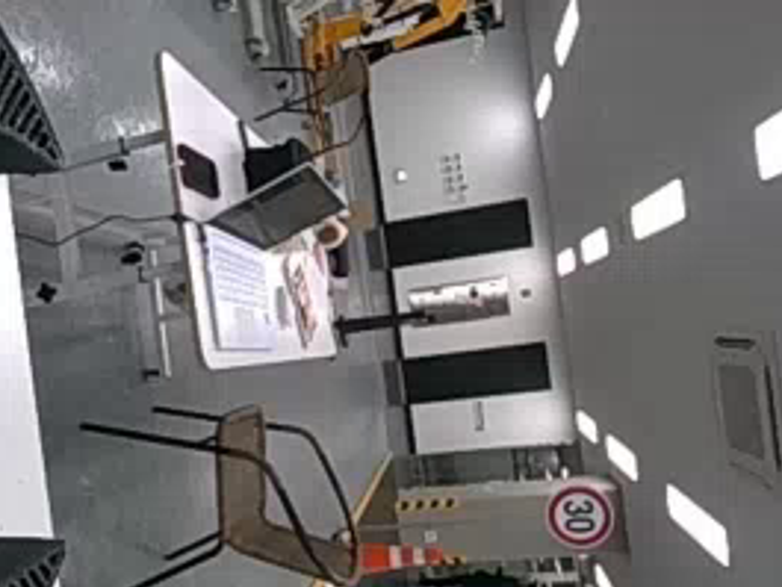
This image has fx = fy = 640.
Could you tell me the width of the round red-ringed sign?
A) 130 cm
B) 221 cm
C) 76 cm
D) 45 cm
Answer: D
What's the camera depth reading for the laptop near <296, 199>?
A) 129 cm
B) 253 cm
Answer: A
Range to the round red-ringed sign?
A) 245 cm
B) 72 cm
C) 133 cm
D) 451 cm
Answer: D
